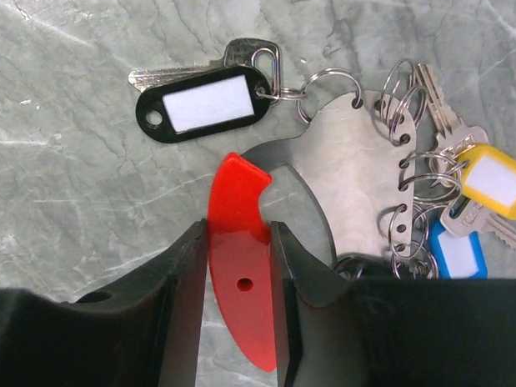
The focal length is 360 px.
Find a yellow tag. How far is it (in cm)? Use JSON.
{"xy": [498, 180], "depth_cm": 14.8}
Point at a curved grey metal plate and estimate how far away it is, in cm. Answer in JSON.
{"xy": [348, 170], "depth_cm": 14.6}
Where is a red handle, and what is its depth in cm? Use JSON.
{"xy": [240, 237], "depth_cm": 15.0}
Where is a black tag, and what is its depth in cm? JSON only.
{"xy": [202, 104], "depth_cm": 12.9}
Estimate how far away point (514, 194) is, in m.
0.151
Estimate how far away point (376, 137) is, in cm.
14.1
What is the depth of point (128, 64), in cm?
12.4
